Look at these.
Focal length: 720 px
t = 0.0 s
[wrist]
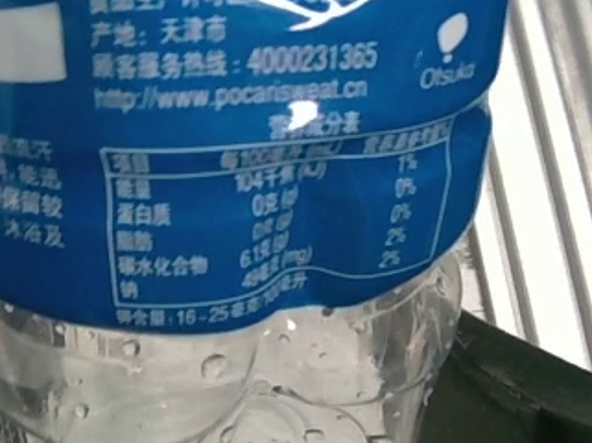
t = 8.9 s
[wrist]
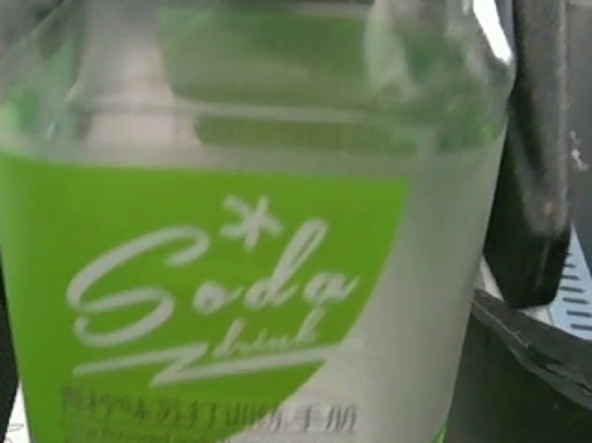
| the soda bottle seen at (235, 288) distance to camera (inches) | 2.7 |
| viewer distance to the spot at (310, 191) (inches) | 2.5 |
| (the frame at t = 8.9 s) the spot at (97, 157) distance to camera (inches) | 2.4 |
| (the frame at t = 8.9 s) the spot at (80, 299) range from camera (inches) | 2.7 |
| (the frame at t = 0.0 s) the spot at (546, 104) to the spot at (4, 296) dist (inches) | 14.1 |
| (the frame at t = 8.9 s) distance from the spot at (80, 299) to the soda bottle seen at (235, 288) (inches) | 0.6 |
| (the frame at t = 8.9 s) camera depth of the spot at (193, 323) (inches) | 2.8 |
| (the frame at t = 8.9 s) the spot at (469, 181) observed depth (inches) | 2.7 |
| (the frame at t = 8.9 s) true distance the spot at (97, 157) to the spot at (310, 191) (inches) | 0.7 |
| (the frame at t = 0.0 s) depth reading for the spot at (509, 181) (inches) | 14.9 |
